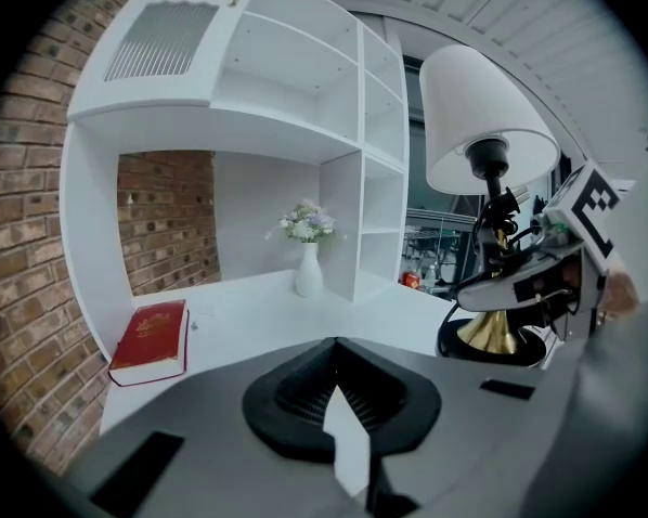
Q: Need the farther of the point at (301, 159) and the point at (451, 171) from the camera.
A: The point at (301, 159).
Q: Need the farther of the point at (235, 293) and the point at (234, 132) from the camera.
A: The point at (235, 293).
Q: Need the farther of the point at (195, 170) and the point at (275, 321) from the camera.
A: The point at (195, 170).
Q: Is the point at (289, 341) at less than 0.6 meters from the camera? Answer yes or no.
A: Yes.
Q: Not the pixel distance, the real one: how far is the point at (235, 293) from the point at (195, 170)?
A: Approximately 0.686 meters.
